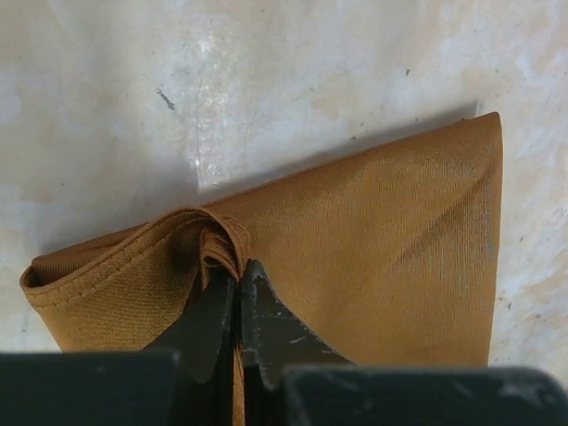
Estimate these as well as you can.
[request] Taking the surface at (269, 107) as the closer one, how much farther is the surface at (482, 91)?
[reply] 3.6 cm
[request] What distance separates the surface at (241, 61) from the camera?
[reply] 13.7 cm
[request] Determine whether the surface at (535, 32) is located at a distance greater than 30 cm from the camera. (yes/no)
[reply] No
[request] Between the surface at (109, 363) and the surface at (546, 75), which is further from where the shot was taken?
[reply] The surface at (546, 75)
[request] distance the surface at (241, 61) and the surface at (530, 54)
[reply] 11.7 cm
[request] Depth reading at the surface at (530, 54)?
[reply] 18.5 cm
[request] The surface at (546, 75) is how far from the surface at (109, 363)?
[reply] 20.9 cm
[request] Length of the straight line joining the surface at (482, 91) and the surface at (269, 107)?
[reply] 8.8 cm
